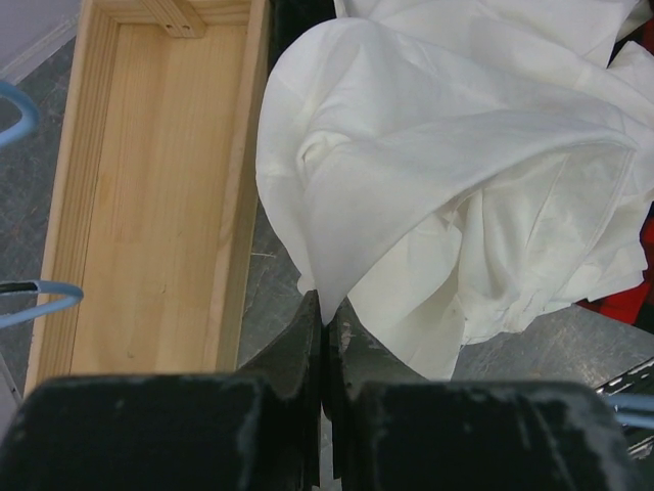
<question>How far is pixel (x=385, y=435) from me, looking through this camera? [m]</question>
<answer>roughly 0.032 m</answer>
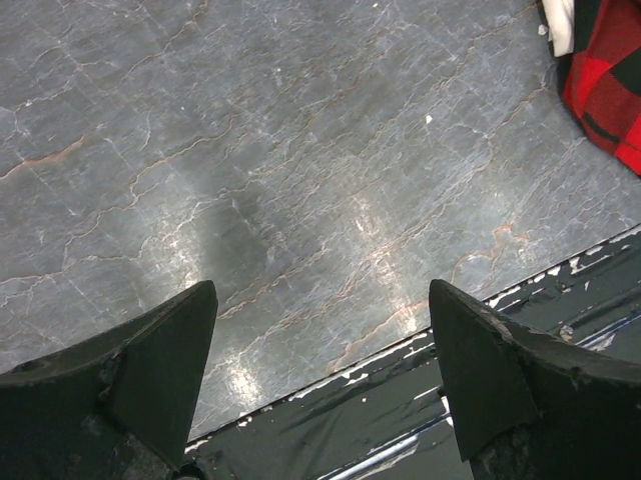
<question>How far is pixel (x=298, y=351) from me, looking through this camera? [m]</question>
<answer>roughly 0.239 m</answer>
